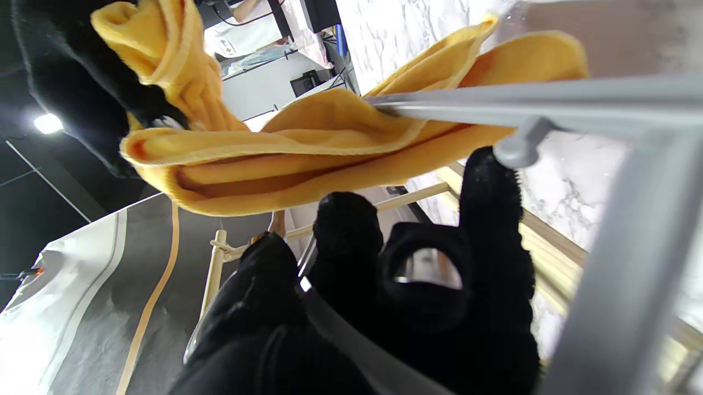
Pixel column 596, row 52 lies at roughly 17.2 centimeters from the camera.
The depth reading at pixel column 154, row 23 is 15.0 centimeters.
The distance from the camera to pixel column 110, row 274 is 78.9 centimeters.
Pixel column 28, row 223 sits 260.0 centimeters from the camera.
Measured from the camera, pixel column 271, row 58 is 348.7 centimeters away.
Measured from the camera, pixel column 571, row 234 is 25.0 centimeters away.
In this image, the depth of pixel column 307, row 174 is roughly 17.1 centimeters.
